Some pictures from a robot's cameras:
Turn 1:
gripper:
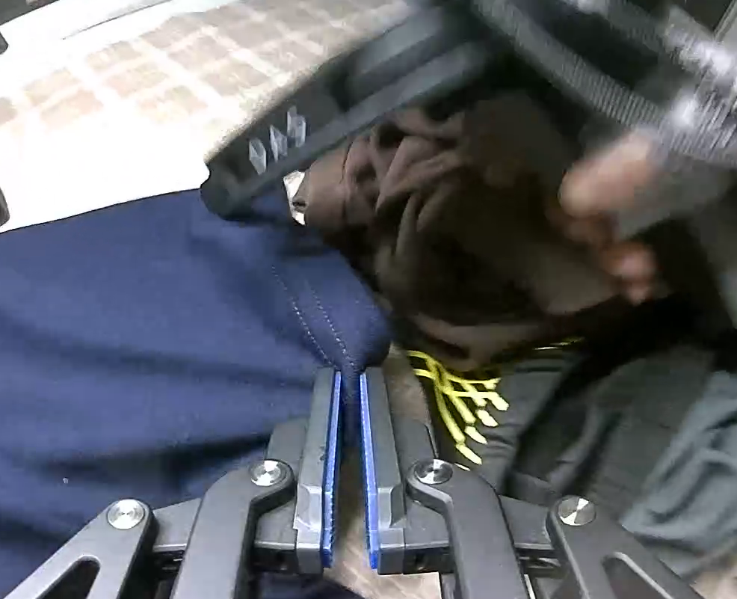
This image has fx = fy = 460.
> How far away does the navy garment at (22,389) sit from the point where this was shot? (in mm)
approx. 112mm
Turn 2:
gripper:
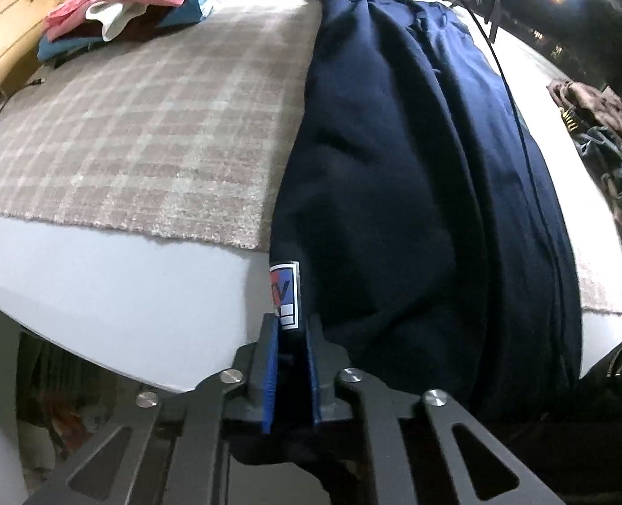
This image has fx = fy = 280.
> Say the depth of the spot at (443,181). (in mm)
approx. 154mm
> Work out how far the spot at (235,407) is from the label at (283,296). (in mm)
approx. 59mm
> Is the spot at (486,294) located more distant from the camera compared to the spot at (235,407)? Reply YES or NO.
YES
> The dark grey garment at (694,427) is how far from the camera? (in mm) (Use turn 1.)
approx. 118mm
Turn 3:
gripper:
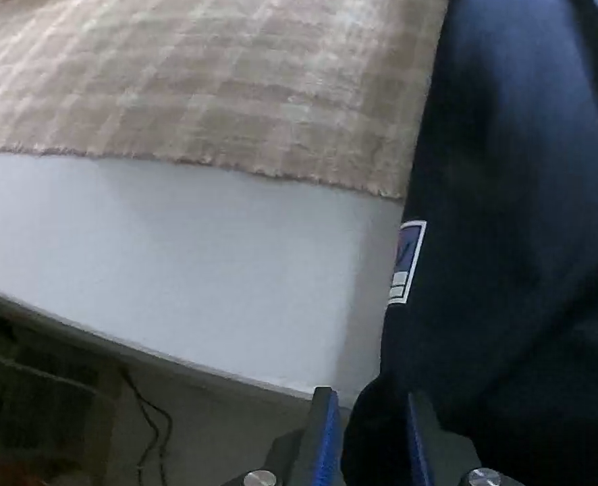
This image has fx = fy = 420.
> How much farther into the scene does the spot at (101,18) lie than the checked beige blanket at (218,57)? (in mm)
approx. 40mm
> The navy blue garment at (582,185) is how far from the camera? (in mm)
approx. 141mm
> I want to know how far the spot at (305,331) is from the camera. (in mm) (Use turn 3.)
approx. 169mm
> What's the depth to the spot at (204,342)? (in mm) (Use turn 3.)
approx. 173mm
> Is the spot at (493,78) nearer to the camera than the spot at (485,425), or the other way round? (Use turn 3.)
the spot at (485,425)
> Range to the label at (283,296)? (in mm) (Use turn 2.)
approx. 120mm
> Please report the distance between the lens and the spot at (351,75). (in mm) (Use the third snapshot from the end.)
approx. 93mm
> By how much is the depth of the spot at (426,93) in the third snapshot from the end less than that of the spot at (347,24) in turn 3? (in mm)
153mm
